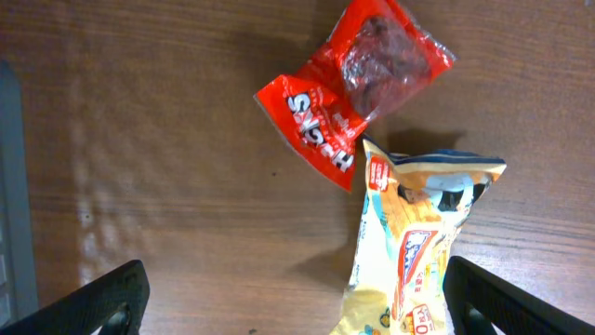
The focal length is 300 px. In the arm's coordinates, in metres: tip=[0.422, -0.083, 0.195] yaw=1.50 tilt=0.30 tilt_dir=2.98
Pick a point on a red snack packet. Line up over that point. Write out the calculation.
Red snack packet: at (381, 59)
Spot straight below the gripper: (291, 170)
Offset right in the image ≈ 0.070 m
Offset up in the image ≈ 0.097 m
Image right, in the arm's axes = (cos(yaw), sin(yaw)) = (cos(1.50), sin(1.50)) = (0.071, 0.997)
Image up, in the arm's axes = (-sin(yaw), cos(yaw)) = (-0.997, 0.071)
Move = offset right * image right + offset up * image up = 0.070 * (0.071, 0.997) + 0.097 * (-0.997, 0.071) = (-0.092, 0.077) m
New position = tip + move = (0.422, -0.083) + (-0.092, 0.077) = (0.330, -0.006) m
Length of the move = sqrt((-0.092)^2 + 0.077^2) = 0.120 m
Lined up already (within 0.02 m)? 0.120 >= 0.02, so no
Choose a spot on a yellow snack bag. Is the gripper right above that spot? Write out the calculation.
Yellow snack bag: at (426, 187)
Spot straight below the gripper: (291, 170)
Offset right in the image ≈ 0.110 m
Offset up in the image ≈ -0.004 m
Image right, in the arm's axes = (cos(yaw), sin(yaw)) = (cos(1.50), sin(1.50)) = (0.071, 0.997)
Image up, in the arm's axes = (-sin(yaw), cos(yaw)) = (-0.997, 0.071)
Move = offset right * image right + offset up * image up = 0.110 * (0.071, 0.997) + (-0.004) * (-0.997, 0.071) = (0.012, 0.109) m
New position = tip + move = (0.422, -0.083) + (0.012, 0.109) = (0.434, 0.026) m
Length of the move = sqrt(0.012^2 + 0.109^2) = 0.110 m
Lined up (within 0.02 m)? 0.110 >= 0.02, so no
